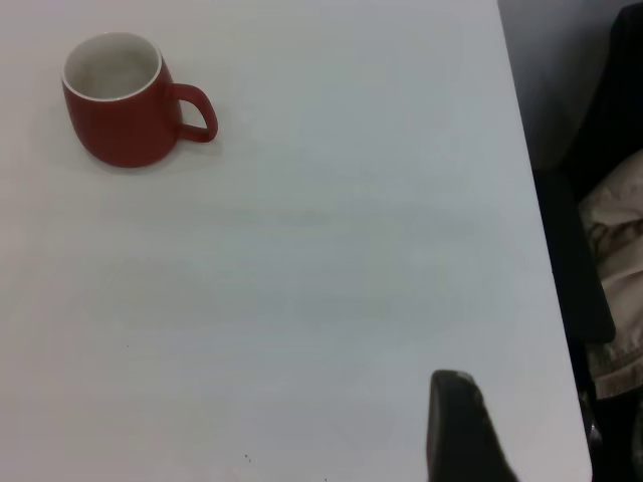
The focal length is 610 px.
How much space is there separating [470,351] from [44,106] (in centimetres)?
45.6

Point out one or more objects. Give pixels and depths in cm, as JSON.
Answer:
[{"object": "red cup", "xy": [119, 100], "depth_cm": 48.6}]

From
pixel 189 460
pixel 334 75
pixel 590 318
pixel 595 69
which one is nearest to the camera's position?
pixel 189 460

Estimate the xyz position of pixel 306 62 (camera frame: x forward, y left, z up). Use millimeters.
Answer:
(646, 10, 193)

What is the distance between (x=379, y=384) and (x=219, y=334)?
0.439 ft

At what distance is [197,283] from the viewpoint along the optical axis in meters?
0.52

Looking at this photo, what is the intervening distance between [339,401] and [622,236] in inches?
23.52

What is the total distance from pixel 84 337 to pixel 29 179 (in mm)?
167

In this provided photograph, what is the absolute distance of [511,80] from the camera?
65.3 centimetres

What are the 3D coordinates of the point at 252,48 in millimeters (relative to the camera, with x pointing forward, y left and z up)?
(650, 67, 209)

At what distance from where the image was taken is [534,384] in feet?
1.62

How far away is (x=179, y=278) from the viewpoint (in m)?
0.52

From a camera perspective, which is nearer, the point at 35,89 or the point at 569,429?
the point at 569,429

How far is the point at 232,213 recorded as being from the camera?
0.55 m

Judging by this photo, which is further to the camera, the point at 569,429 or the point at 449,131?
the point at 449,131

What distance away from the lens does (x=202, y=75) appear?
62.8 cm

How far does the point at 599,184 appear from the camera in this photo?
932mm

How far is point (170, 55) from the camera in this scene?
0.64 metres
